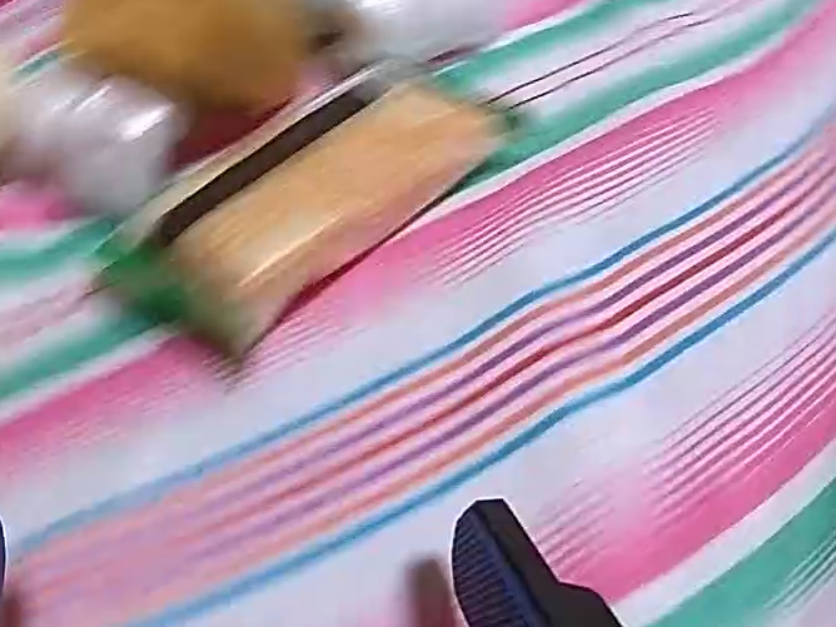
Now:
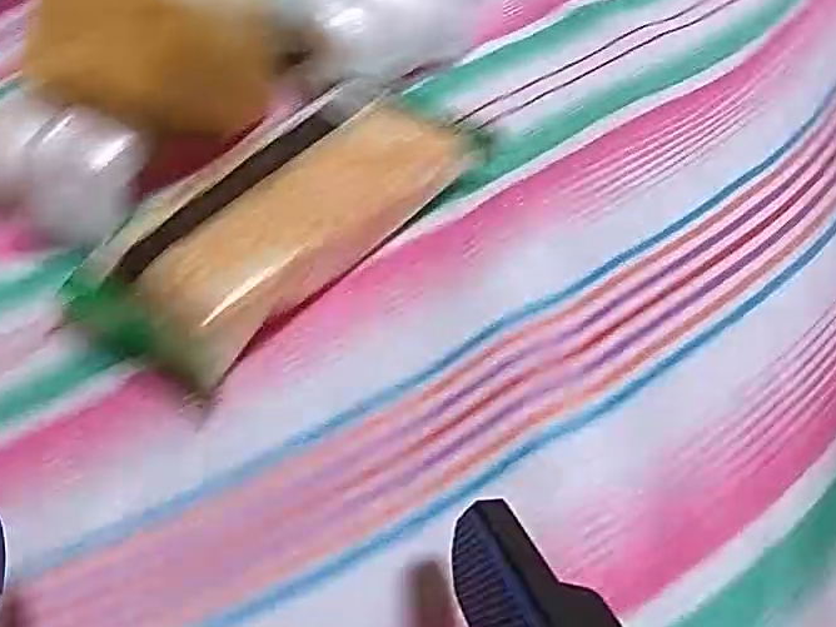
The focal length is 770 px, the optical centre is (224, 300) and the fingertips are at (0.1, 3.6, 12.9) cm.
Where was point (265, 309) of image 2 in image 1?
[299, 277]
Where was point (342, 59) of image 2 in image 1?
[374, 40]
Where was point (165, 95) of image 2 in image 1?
[205, 68]
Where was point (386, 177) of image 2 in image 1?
[416, 154]
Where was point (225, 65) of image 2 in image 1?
[261, 43]
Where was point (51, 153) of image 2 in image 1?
[86, 123]
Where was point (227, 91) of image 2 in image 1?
[259, 70]
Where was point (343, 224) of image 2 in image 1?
[374, 199]
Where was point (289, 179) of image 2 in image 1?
[319, 155]
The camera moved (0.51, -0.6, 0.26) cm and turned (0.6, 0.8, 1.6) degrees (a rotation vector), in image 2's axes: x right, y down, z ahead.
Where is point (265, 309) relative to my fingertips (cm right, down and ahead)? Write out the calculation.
Same point in image 1: (299, 277)
Lens distortion: small
Without the rotation = (299, 277) rotated by (-0.6, -0.8, -1.6) degrees = (288, 283)
Disparity in y = 283 − 309 = -26 px
Pixels from centre = 283 − 300 = -17 px
Depth = (focal length × move down − pixels from centre × move ahead) ÷ disparity = (770 × (-0.6) − (-17) × 0.26) ÷ (-26) = (-462 − (-4.42)) ÷ (-26) = -457.58 ÷ (-26) = 17.6 cm
Right of the camera = (x − centre x) × depth ÷ focal length = (265 − 224) × 17.6 ÷ 770 = 0.9 cm
Down from the camera = (y − centre y) × depth ÷ focal length = (309 − 300) × 17.6 ÷ 770 = 0.2 cm
Offset = (right, down, depth) − fingertips = (0.9, 0.2, 17.6) − (0.1, 3.6, 12.9) = (0.8, -3.4, 4.7) cm
Would closing now pinch that exact spot? no
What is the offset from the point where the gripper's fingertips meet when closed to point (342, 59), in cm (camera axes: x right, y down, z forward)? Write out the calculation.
Same point in image 1: (374, 40)
Lens distortion: too large to triangulate
Estimated depth ≈ 22.3 cm
Right of the camera ≈ 3.6 cm
Down from the camera ≈ -7.3 cm
Offset = (right, down, depth) − fingertips = (3.6, -7.3, 22.3) − (0.1, 3.6, 12.9) = (3.5, -10.9, 9.4) cm
Would closing now pinch that exact spot? no
